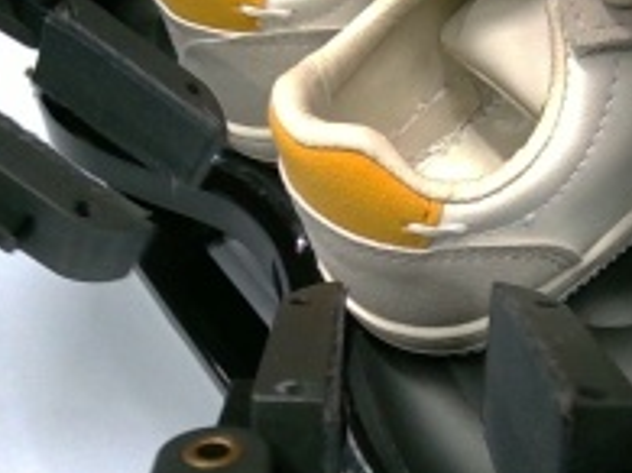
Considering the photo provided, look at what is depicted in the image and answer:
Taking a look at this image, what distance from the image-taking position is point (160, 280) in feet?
0.993

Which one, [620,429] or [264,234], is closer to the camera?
[620,429]

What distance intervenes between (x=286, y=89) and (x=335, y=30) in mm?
28

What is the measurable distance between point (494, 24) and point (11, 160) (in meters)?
0.098

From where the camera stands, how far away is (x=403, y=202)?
126 millimetres

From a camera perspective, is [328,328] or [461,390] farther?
[461,390]

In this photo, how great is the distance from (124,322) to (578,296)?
203mm

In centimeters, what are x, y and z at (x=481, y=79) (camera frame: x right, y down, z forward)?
(3.8, -3.5, 16.1)

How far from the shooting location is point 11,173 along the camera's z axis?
12.1cm

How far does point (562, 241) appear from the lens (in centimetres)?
13.6

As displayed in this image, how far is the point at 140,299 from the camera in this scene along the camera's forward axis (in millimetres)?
310

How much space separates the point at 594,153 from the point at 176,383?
0.665ft

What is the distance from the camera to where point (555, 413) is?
0.244 ft

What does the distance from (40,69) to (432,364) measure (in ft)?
0.350

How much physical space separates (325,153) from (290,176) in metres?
0.012

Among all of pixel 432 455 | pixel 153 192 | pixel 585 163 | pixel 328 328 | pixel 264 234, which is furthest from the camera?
pixel 153 192

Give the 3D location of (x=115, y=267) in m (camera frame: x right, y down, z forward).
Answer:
(-0.037, 0.006, 0.133)

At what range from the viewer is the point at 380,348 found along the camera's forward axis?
0.163 m

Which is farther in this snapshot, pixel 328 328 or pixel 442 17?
pixel 442 17

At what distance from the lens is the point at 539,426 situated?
0.079 metres

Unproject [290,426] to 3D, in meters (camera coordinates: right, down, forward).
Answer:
(-0.003, 0.020, 0.074)

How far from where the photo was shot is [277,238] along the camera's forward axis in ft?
0.609

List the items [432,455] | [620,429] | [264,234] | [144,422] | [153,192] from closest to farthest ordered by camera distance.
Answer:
[620,429], [432,455], [264,234], [153,192], [144,422]
